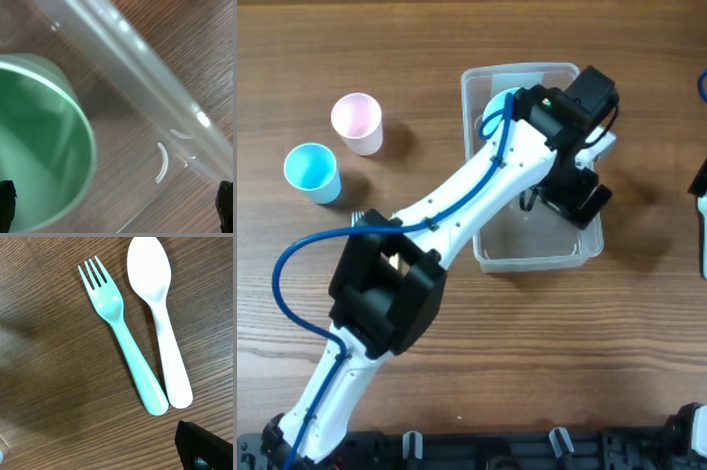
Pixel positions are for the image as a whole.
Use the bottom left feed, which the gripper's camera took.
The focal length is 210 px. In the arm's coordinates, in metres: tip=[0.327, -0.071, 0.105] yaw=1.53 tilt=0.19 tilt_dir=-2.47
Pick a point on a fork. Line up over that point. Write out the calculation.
Fork: pixel (125, 334)
Where the gripper would land: (102, 355)
Gap right in the picture ≈ 0.019 m
Gap up in the picture ≈ 0.024 m
Picture right, in the arm's axes = (cos(yaw), sin(yaw)) = (cos(1.53), sin(1.53)) = (0.041, 0.999)
Picture up, in the arm's axes = (-sin(yaw), cos(yaw)) = (-0.999, 0.041)
Move = gap right · picture right + gap up · picture up = 0.019 · (0.041, 0.999) + 0.024 · (-0.999, 0.041) = (-0.023, 0.020) m
Goal = tip + move = (0.327, -0.071) + (-0.023, 0.020) = (0.304, -0.051) m
Distance to move = √((-0.023)² + 0.020²) = 0.030 m
Lined up before the move (within 0.02 m)? 0.030 ≥ 0.02, so no
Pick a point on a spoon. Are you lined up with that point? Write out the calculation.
Spoon: pixel (160, 308)
Where the gripper would land: (102, 355)
Gap right in the picture ≈ 0.047 m
Gap up in the picture ≈ 0.047 m
Picture right, in the arm's axes = (cos(yaw), sin(yaw)) = (cos(1.53), sin(1.53)) = (0.041, 0.999)
Picture up, in the arm's axes = (-sin(yaw), cos(yaw)) = (-0.999, 0.041)
Move = gap right · picture right + gap up · picture up = 0.047 · (0.041, 0.999) + 0.047 · (-0.999, 0.041) = (-0.045, 0.049) m
Goal = tip + move = (0.327, -0.071) + (-0.045, 0.049) = (0.282, -0.022) m
Distance to move = √((-0.045)² + 0.049²) = 0.067 m
Lined up (within 0.02 m)? 0.067 ≥ 0.02, so no
